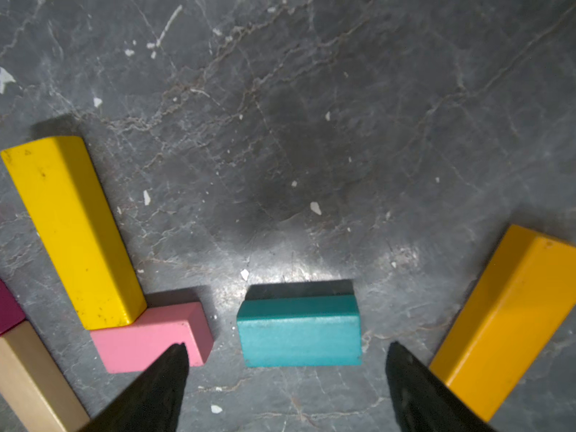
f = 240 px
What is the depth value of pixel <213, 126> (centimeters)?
11.1 cm.
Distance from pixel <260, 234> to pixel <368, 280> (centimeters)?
5.9 cm.
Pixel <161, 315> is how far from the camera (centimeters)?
13.3 cm.
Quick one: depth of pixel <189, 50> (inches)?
4.1 in.
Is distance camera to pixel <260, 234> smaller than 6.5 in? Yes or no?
Yes.
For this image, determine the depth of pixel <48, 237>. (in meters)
0.121 m.
